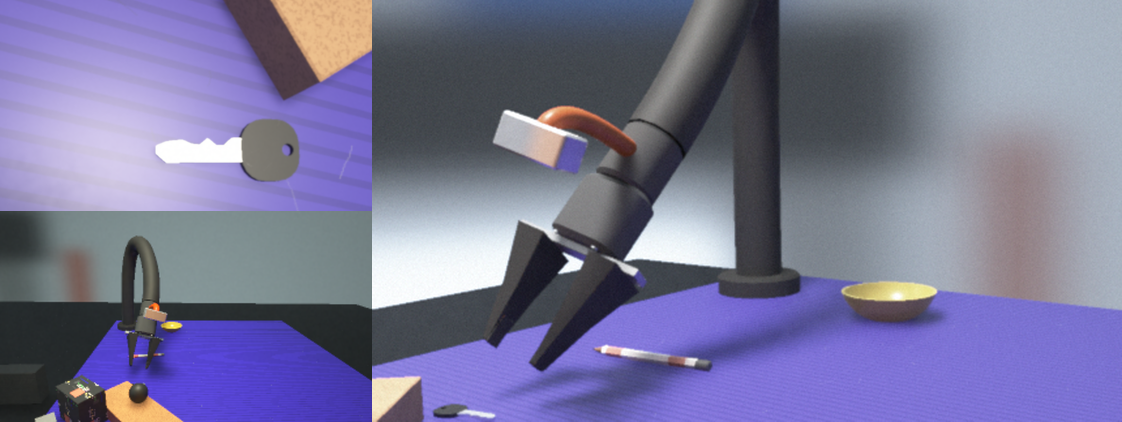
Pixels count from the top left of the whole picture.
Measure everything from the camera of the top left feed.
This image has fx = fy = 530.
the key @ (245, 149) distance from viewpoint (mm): 167
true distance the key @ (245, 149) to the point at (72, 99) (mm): 55
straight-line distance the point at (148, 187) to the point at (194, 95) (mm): 33
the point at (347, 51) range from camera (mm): 153
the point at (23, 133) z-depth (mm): 157
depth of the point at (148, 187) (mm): 162
